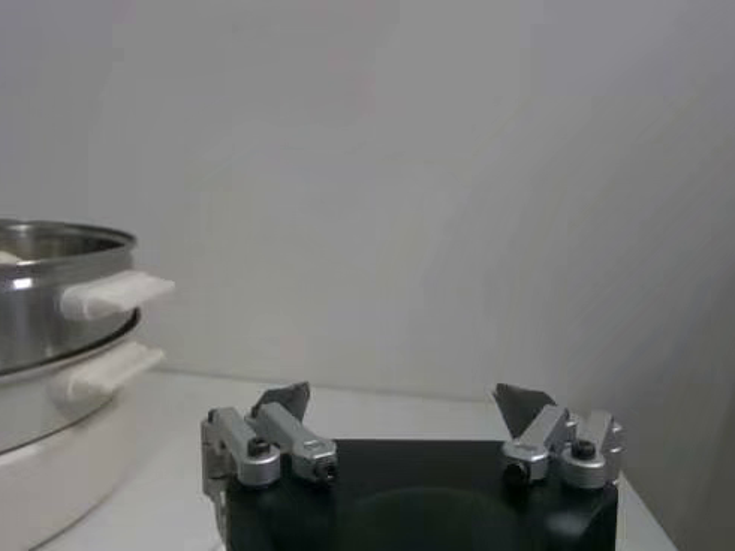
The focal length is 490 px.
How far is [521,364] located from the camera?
654 mm

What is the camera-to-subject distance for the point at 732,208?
585 mm

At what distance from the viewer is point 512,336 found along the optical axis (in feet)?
2.125

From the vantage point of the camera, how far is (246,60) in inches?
24.56

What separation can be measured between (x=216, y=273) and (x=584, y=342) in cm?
50.3

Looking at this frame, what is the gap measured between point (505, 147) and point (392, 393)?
0.358 meters

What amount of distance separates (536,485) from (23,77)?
79.6 centimetres

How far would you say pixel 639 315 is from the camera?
623mm

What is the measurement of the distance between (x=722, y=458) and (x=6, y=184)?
3.473ft

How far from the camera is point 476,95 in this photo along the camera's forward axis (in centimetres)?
59.4

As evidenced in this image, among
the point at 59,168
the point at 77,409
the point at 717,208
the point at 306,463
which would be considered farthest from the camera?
the point at 59,168

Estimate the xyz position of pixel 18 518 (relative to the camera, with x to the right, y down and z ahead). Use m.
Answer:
(-0.245, 0.171, 0.348)

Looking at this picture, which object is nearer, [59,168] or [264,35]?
[264,35]

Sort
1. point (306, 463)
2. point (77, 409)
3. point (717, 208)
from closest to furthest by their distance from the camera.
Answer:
point (306, 463)
point (77, 409)
point (717, 208)

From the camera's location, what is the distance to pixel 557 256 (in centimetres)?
62.0

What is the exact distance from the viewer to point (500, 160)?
0.605m

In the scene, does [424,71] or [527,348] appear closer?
[424,71]

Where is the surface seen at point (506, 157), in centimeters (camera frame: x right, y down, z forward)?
(17.3, -14.6, 60.4)

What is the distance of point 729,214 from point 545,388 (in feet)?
1.031

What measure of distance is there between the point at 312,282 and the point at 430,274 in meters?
0.158

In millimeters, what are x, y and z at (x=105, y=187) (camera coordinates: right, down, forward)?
(-357, -119, 676)

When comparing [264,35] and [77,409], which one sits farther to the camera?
[264,35]

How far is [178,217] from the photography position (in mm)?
670
